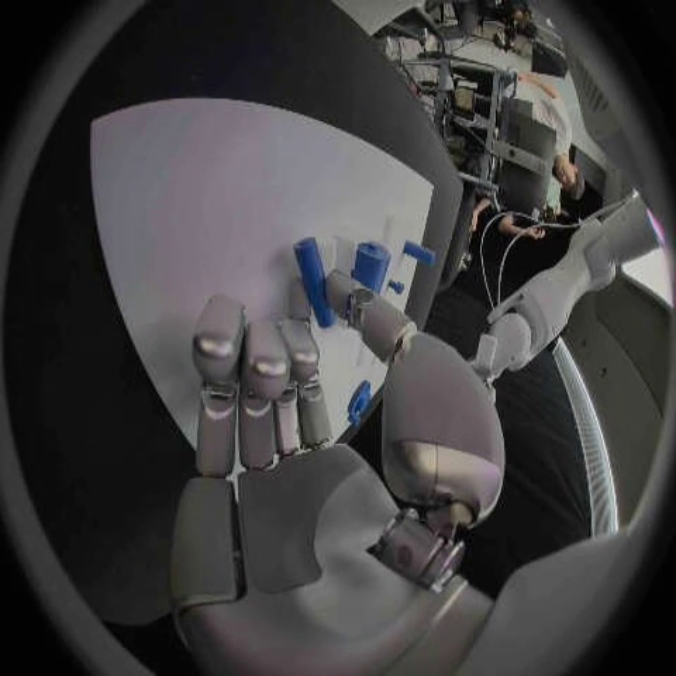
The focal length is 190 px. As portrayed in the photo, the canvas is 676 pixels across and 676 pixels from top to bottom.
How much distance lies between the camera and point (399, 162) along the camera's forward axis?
162mm

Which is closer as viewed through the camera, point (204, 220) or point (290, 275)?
point (204, 220)

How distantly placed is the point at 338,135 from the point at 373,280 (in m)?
0.090

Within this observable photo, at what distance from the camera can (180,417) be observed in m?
0.093

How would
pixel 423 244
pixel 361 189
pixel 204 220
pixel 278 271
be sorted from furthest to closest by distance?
pixel 423 244
pixel 361 189
pixel 278 271
pixel 204 220

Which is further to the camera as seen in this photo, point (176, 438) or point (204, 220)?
point (176, 438)

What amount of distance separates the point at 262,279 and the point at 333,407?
20.4 cm

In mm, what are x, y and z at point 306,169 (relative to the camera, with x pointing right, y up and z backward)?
(-16, 81, -97)

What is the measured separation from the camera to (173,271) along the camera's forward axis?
0.067m

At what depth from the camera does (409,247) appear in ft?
0.741

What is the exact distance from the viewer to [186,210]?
6.1cm

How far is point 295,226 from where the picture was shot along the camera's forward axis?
0.110m

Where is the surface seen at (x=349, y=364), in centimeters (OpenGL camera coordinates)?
(2.3, -3.1, -25.7)

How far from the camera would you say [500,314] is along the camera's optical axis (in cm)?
30.3

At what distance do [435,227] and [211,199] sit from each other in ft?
1.415

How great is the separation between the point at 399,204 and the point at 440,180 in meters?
0.192

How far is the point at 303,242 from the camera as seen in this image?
0.106 meters

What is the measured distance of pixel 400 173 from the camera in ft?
0.560

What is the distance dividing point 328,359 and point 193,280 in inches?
5.97

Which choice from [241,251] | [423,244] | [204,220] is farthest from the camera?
[423,244]

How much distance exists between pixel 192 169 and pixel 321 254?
9.2 cm

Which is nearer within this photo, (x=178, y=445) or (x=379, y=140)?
(x=178, y=445)

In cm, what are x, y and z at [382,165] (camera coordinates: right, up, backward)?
(4.6, 12.7, -14.5)
